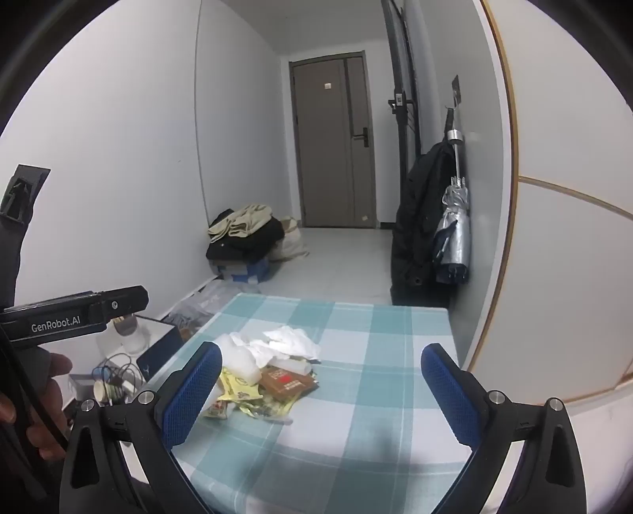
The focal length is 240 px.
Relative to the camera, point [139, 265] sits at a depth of 91.0 centimeters.
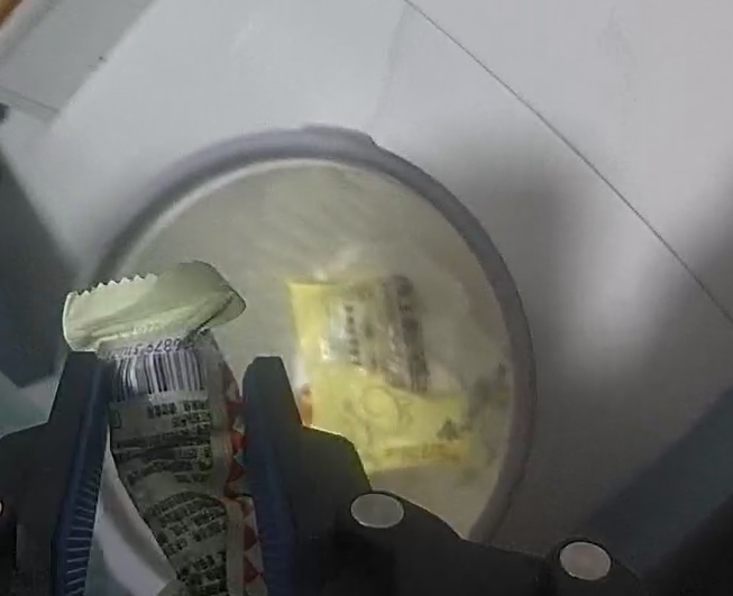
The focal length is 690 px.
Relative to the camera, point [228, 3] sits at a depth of 53.9 centimeters.
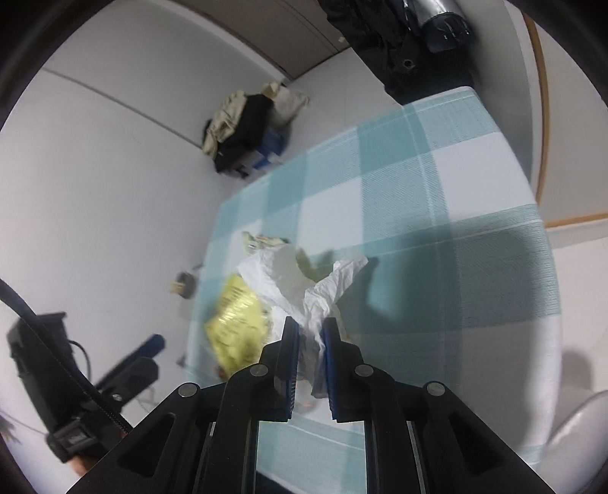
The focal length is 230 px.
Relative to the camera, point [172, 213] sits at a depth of 101.5 centimeters.
